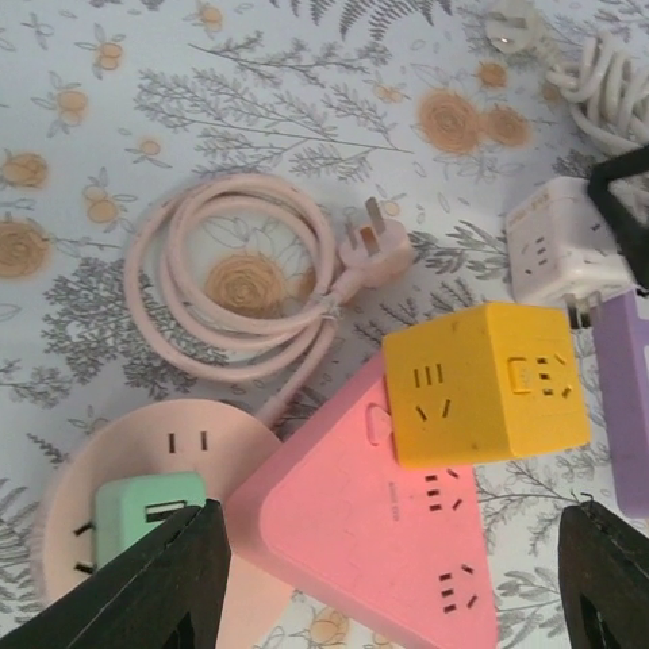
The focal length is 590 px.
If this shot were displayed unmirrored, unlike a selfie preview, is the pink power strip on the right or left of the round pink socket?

right

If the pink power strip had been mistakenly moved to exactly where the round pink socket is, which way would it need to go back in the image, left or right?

right

